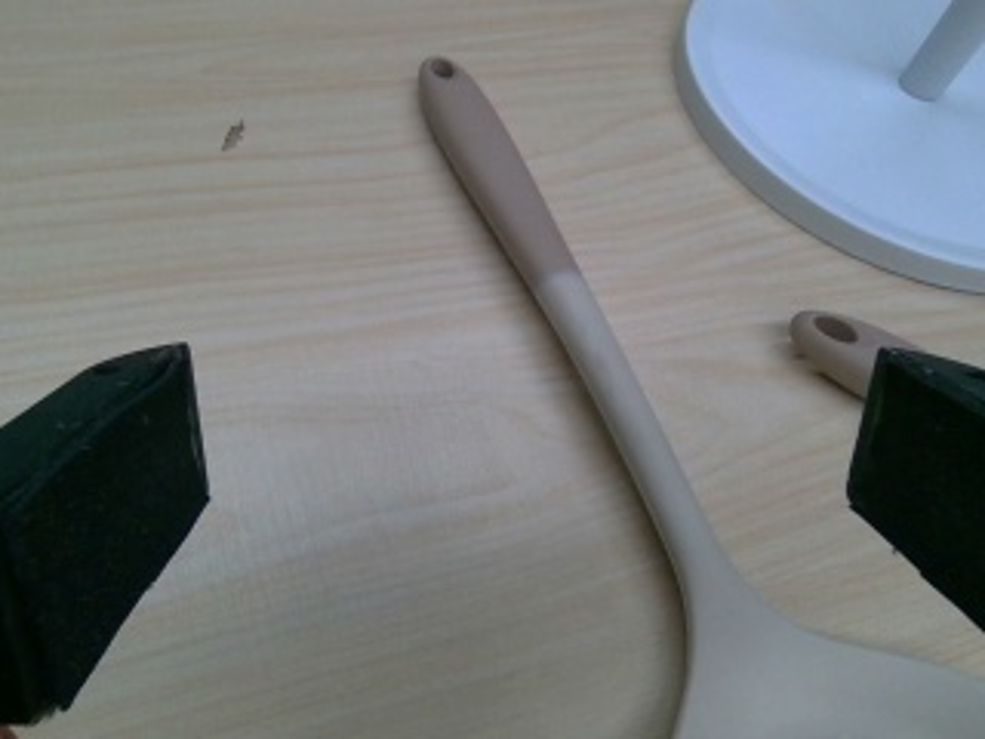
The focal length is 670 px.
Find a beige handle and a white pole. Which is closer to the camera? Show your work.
Beige handle: at (841, 343), depth ≈ 20.7 cm
White pole: at (958, 32), depth ≈ 26.4 cm
Depths: 20.7 < 26.4
Answer: beige handle
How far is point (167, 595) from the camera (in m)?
0.163
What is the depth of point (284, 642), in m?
0.161
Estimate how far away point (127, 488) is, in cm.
7.5
